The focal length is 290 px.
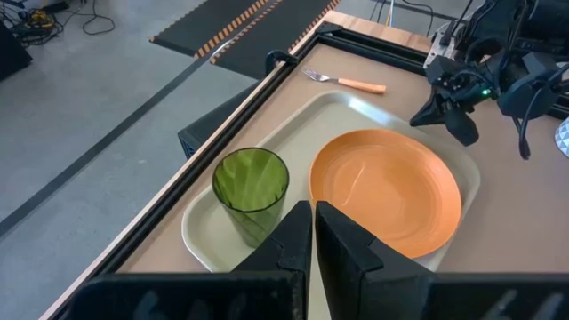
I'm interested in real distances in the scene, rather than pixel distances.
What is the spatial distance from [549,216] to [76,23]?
3560mm

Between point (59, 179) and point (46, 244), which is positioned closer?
point (46, 244)

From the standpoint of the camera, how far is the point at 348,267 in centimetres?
6.6

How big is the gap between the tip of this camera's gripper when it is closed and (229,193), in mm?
282

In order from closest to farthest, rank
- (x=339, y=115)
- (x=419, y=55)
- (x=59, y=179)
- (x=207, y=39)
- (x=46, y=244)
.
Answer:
(x=339, y=115), (x=419, y=55), (x=46, y=244), (x=59, y=179), (x=207, y=39)

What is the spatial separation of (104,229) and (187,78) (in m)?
1.229

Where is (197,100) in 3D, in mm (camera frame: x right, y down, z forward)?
(-628, -437, 2023)

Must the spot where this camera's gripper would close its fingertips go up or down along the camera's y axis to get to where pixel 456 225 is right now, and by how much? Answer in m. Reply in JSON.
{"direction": "down", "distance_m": 0.076}

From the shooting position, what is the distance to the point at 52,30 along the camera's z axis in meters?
2.600

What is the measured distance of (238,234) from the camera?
462mm

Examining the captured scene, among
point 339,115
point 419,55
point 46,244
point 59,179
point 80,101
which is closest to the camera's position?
point 339,115

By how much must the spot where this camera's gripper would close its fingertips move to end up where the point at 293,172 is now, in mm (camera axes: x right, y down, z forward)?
(2, -2, 428)

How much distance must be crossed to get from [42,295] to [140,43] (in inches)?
80.09

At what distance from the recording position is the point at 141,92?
2102 millimetres

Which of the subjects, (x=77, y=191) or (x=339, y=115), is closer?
(x=339, y=115)

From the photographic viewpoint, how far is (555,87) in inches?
14.60

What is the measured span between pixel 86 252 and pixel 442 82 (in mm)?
1631

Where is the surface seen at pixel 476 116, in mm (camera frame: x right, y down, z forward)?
(414, -103, 626)

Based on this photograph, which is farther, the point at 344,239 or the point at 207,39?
the point at 207,39

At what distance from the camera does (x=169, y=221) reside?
0.480 metres

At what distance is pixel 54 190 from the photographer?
5.240 feet

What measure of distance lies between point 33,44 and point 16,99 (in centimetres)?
74.2

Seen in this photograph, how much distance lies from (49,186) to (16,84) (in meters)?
1.135

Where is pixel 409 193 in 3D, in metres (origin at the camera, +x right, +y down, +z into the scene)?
(0.212, 0.053, 0.498)

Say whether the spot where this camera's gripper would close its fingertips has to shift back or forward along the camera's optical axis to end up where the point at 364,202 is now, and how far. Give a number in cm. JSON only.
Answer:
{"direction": "forward", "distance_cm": 38.1}

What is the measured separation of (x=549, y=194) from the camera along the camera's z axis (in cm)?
51.3

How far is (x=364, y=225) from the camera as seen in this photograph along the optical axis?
46.7cm
